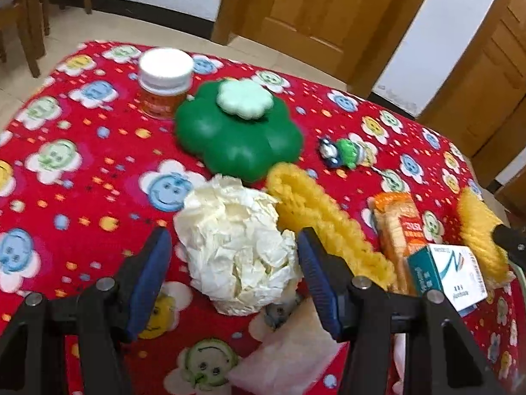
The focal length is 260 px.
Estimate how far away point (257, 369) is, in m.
0.08
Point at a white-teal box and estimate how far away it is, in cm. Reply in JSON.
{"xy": [448, 275], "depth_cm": 11.2}
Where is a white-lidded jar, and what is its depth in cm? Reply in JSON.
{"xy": [166, 82], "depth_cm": 17.1}
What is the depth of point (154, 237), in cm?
9.5
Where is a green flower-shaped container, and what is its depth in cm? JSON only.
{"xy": [241, 134], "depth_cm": 17.0}
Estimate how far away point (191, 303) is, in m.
0.12
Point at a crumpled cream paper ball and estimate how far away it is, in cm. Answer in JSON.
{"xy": [239, 245], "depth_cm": 10.0}
